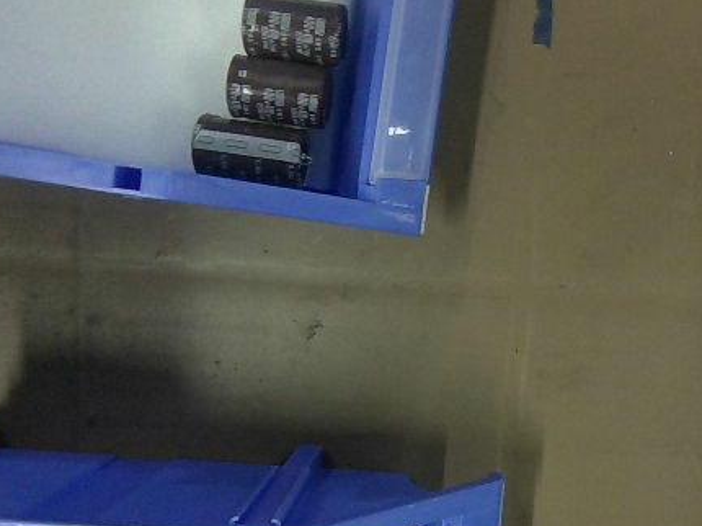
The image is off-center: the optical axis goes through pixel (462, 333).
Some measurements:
Relative to the camera, where is the cells? Axes are x right, y down, z forward; units are inches.
-3.7, -4.7, 14.5

